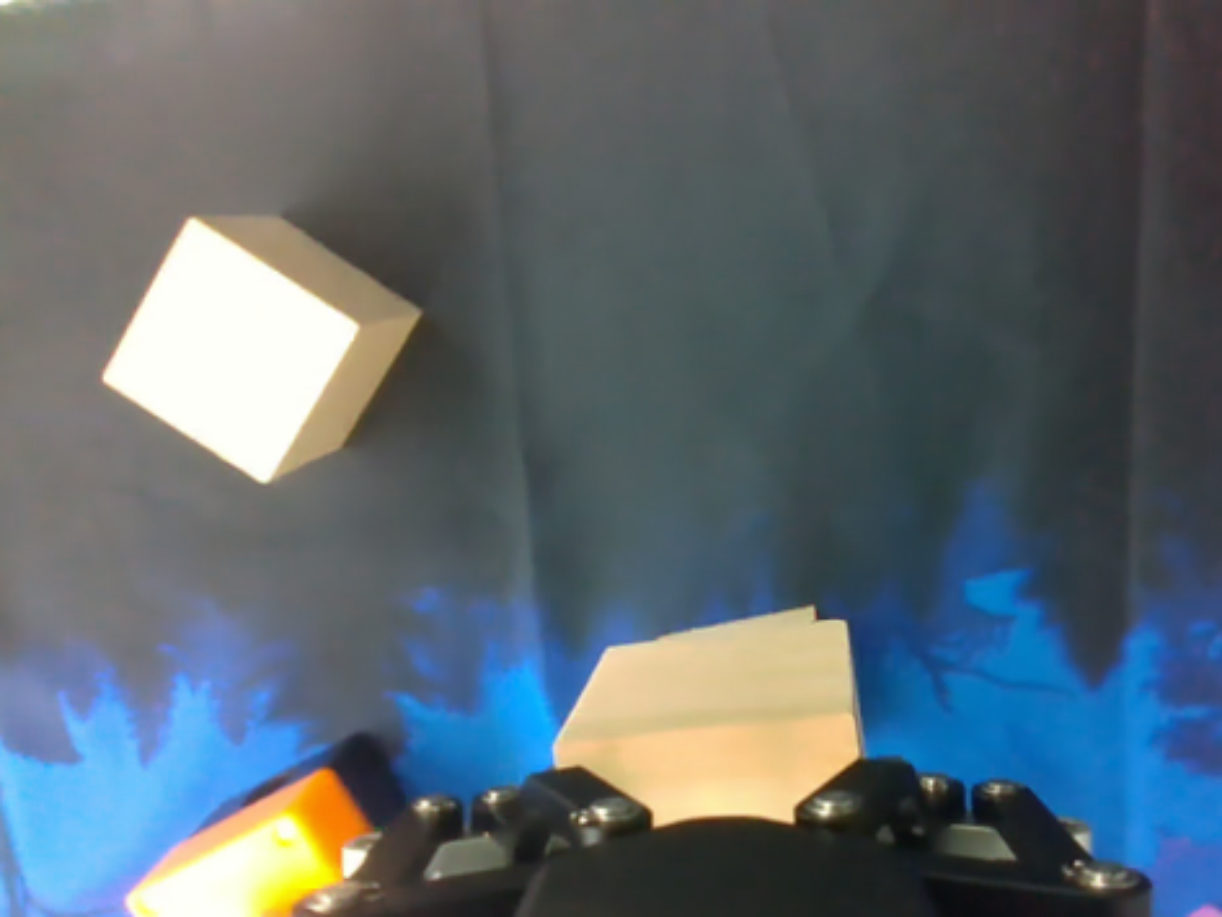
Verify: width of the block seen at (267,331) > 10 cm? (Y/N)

N

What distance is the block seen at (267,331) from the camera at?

36.0 cm

